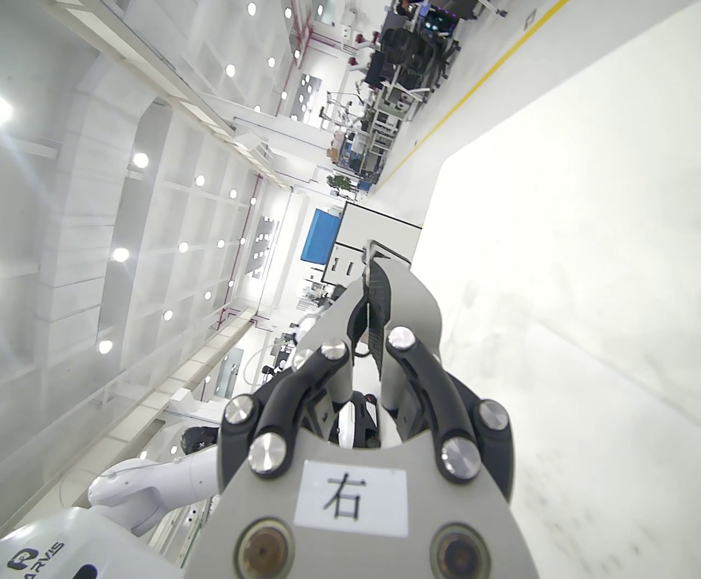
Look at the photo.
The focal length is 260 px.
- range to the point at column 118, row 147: 9.4ft
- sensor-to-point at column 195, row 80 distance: 12.0ft
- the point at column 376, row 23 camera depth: 18.8ft
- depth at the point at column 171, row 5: 9.2ft
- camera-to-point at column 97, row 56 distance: 7.5ft
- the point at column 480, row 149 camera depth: 1.5ft
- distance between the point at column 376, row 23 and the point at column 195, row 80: 15.0ft
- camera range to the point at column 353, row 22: 19.1ft
